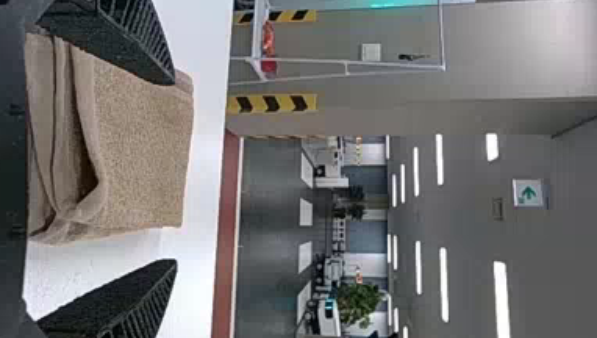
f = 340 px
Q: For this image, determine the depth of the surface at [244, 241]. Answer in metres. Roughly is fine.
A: 3.5 m.
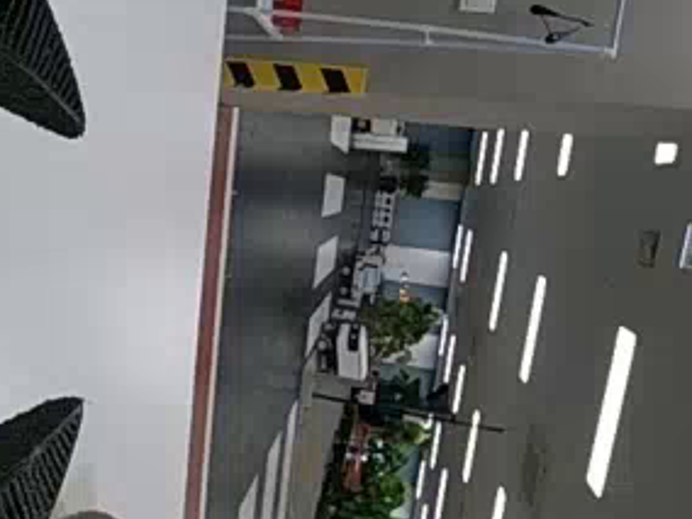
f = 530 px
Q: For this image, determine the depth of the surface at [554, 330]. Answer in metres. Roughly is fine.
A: 5.7 m.
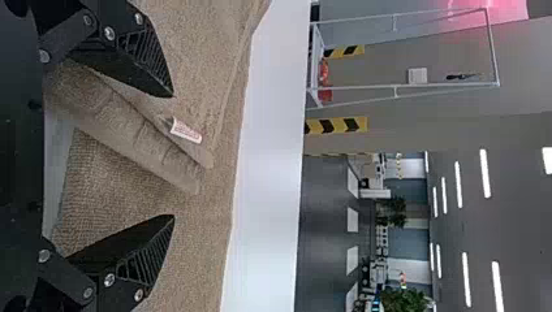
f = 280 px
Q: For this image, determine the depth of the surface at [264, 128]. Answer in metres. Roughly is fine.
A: 0.4 m.
